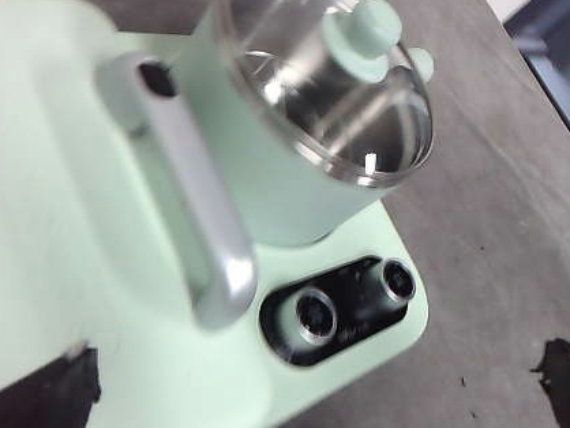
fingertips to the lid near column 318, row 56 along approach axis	0.269 metres
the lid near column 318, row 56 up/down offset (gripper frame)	up 0.030 metres
